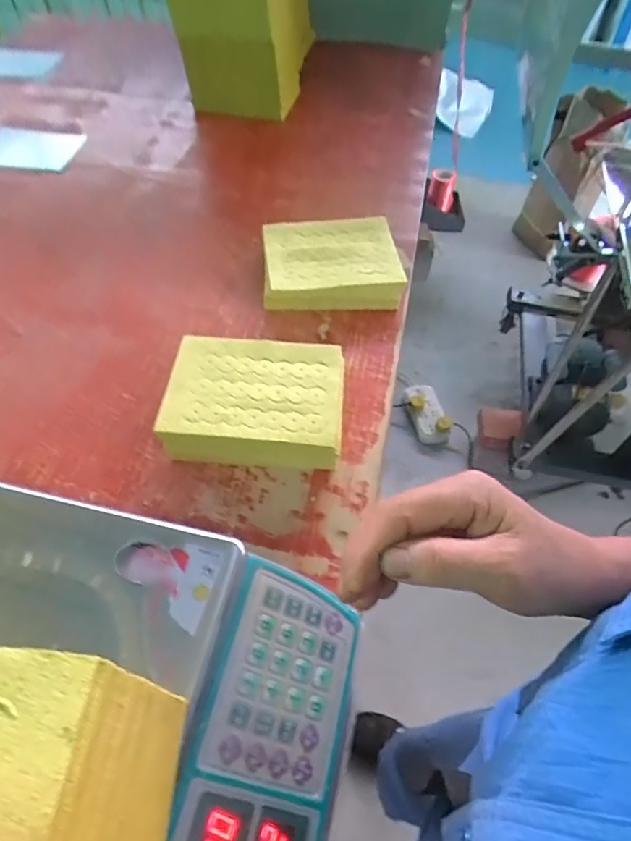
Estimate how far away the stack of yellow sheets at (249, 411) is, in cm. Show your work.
Edges: (156, 416), (342, 416)
True span ≈ 18.4 cm
Span in the image = 342 - 156 = 186 px
Focal length ≈ 510 px
Distance = focal length * true span / span in the image = 510 * 18.4 / 186 = 50.5 cm
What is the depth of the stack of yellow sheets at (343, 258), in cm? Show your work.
Edges: (264, 273), (404, 269)
True span ≈ 17.0 cm
Span in the image = sqrt((404 - 264)^2 + (273 - 269)^2) = 140 px
Distance = focal length * true span / span in the image = 510 * 17.0 / 140 = 61.9 cm
